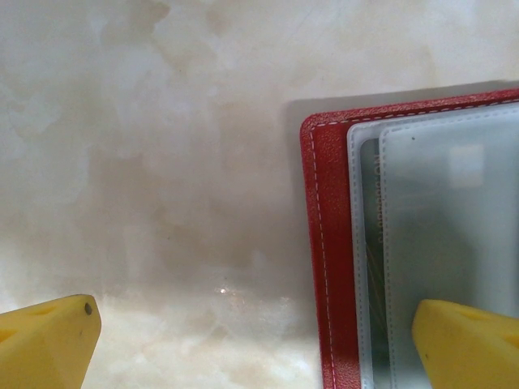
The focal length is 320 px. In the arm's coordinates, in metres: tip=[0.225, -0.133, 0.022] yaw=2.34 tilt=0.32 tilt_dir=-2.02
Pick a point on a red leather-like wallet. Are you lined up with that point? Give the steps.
Red leather-like wallet: pixel (325, 130)
Spot straight below the gripper: (261, 292)
Gap right in the picture ≈ 0.019 m
Gap up in the picture ≈ 0.054 m
Picture right, in the arm's axes = (cos(yaw), sin(yaw)) = (cos(2.34), sin(2.34)) = (-0.696, 0.718)
Picture up, in the arm's axes = (-sin(yaw), cos(yaw)) = (-0.718, -0.696)
Move = gap right · picture right + gap up · picture up = 0.019 · (-0.696, 0.718) + 0.054 · (-0.718, -0.696) = (-0.052, -0.024) m
Goal = tip + move = (0.225, -0.133) + (-0.052, -0.024) = (0.173, -0.157) m
Length of the move = √((-0.052)² + (-0.024)²) = 0.057 m
Lined up (within 0.02 m)? 0.057 ≥ 0.02, so no
